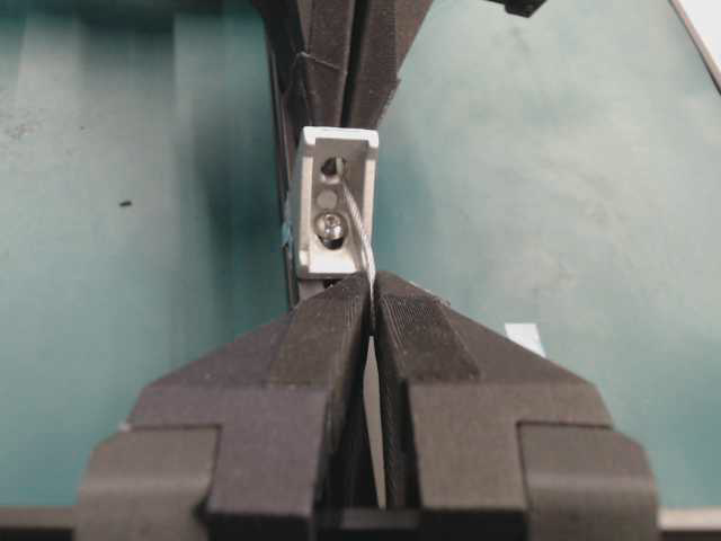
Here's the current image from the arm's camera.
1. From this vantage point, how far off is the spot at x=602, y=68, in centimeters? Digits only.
31.9
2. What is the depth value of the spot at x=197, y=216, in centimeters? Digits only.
23.1
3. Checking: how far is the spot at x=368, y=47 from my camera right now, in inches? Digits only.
7.1
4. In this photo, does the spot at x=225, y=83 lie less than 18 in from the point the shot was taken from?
Yep.
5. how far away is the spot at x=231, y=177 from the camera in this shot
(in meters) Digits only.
0.243
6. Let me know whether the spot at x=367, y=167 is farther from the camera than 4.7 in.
Yep.
